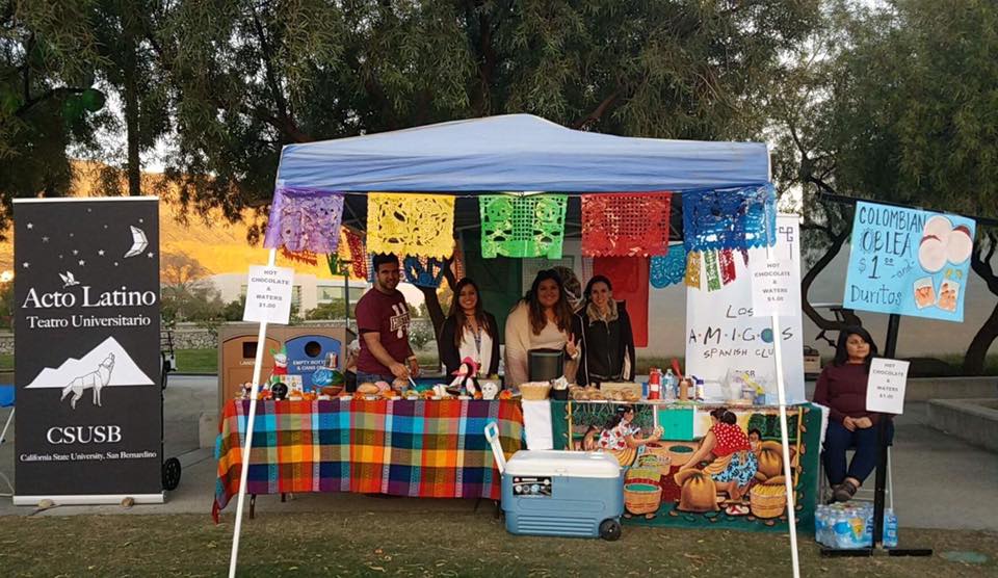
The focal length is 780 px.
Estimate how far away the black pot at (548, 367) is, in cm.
529.3
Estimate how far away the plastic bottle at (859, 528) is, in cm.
457.4
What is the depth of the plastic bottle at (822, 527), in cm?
471.9
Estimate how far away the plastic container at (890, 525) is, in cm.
463.7
